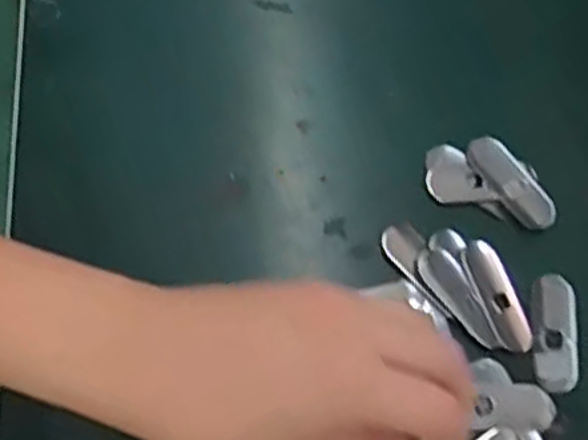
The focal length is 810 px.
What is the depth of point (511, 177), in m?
0.377
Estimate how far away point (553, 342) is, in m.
0.352
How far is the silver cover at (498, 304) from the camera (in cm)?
36.0
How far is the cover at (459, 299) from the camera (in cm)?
35.9
